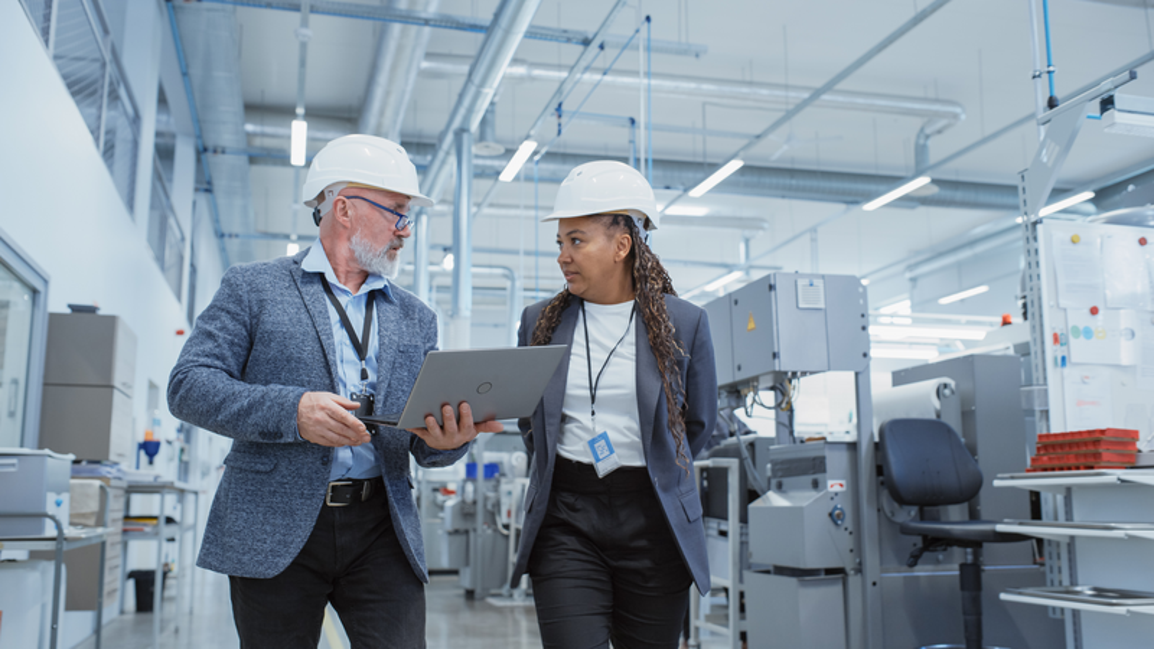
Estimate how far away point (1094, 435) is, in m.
2.945
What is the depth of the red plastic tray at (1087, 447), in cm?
295.3
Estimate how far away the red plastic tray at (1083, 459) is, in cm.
296.3
